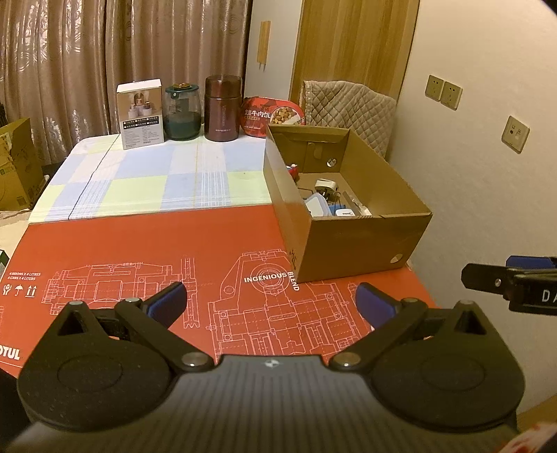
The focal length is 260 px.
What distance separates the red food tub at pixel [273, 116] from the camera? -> 759 mm
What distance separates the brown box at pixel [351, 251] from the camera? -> 367 mm
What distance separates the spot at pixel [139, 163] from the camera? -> 619 mm
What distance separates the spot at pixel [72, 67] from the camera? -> 1029 mm
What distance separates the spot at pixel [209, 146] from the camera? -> 724 mm
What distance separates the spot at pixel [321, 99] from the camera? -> 815 mm
